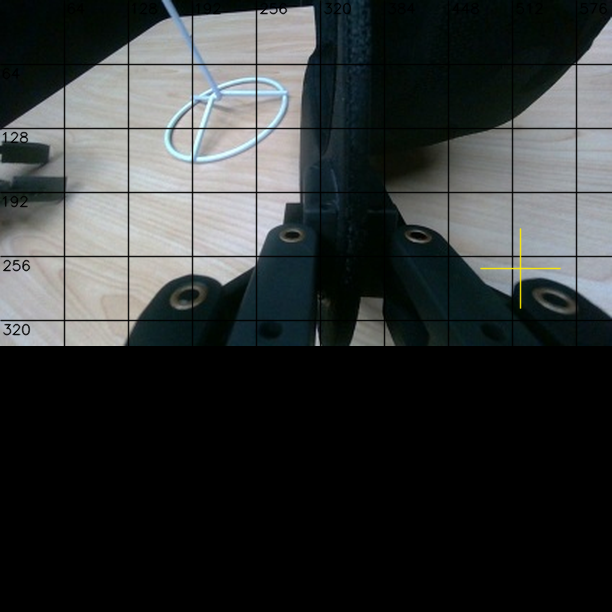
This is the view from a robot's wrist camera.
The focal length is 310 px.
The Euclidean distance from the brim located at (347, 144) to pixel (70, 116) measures 51.8 cm.
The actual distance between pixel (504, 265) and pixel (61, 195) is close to 37.0 cm.
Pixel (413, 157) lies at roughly 23.4 cm from the camera.
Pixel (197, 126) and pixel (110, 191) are 10.6 cm apart.
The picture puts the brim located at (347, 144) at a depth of 6.7 cm.
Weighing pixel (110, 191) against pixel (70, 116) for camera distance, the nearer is pixel (110, 191).
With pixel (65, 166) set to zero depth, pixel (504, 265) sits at -18.4 cm.
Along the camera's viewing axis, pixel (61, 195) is 30.1 cm out.
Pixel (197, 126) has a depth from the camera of 33.9 cm.
